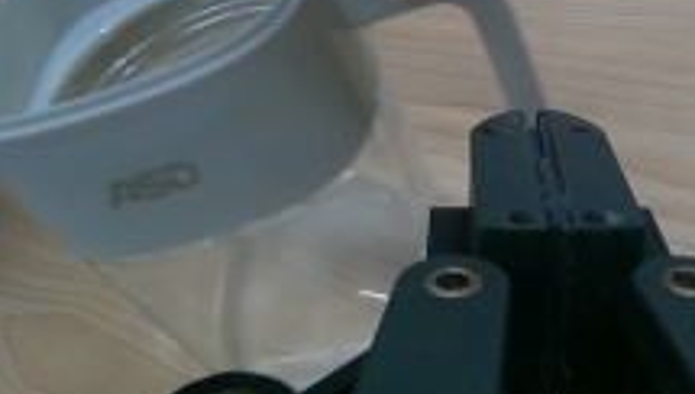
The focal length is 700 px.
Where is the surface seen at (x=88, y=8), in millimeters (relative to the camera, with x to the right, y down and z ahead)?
(-61, -46, 177)

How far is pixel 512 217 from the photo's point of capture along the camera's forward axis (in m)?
0.08

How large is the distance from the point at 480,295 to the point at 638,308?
1.6cm

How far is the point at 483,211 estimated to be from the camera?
0.08 m

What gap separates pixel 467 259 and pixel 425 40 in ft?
0.68

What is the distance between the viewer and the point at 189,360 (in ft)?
0.70

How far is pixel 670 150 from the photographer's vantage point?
0.19m

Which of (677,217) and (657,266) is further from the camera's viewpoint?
(677,217)

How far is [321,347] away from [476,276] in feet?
0.45

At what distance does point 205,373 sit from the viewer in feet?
0.68

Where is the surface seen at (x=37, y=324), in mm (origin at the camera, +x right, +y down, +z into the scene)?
(-96, 40, 248)

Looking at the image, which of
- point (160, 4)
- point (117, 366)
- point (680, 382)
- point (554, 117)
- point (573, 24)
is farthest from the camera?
point (573, 24)

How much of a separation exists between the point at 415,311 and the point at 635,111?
0.541ft

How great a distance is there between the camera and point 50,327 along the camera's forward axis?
244mm

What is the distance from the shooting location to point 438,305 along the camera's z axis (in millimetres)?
71

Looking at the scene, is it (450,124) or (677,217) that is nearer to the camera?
(677,217)

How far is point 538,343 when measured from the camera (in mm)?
83

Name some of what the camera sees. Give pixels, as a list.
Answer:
- jar (160, 114)
